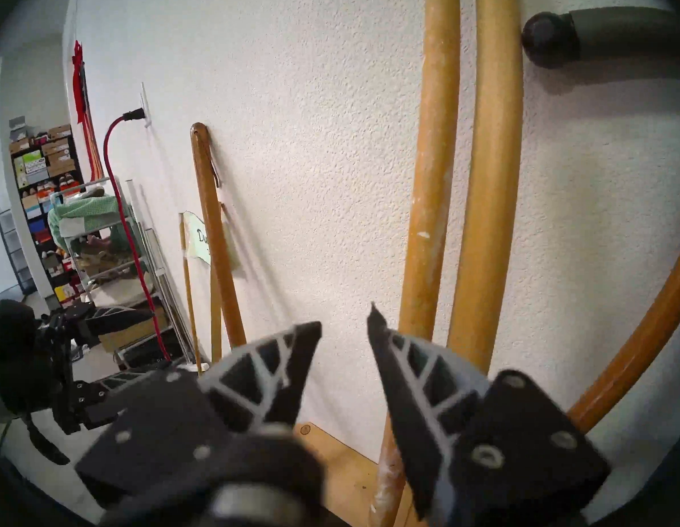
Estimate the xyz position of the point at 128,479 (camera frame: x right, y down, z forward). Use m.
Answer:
(-0.043, 0.044, 0.045)

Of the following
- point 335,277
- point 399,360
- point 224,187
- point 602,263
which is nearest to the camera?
point 399,360

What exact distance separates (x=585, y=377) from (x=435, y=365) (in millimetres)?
275

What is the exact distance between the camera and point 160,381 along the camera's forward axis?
72mm

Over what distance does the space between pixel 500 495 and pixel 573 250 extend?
0.793 feet

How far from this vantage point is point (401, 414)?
0.244ft

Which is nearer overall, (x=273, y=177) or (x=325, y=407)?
(x=273, y=177)

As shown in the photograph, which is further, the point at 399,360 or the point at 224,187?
the point at 224,187

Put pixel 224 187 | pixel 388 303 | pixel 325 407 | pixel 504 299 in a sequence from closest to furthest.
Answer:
pixel 504 299, pixel 388 303, pixel 224 187, pixel 325 407

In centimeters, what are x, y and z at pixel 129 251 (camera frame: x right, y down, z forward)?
(-89.1, -4.6, 108.9)

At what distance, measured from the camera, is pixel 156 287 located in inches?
44.45

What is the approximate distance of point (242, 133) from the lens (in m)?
0.430

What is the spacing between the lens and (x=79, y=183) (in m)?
2.489

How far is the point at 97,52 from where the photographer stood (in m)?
0.887

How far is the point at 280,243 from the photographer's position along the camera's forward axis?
477mm

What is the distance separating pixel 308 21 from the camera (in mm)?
278

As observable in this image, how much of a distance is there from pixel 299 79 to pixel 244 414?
0.367m

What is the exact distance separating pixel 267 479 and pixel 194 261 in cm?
81.9

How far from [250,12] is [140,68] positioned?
0.535 meters

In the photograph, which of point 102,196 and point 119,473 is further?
point 102,196

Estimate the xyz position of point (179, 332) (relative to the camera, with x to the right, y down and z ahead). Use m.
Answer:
(-0.712, 0.311, 1.190)

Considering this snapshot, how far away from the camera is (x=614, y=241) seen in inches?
7.23

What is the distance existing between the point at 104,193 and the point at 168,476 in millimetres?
1464
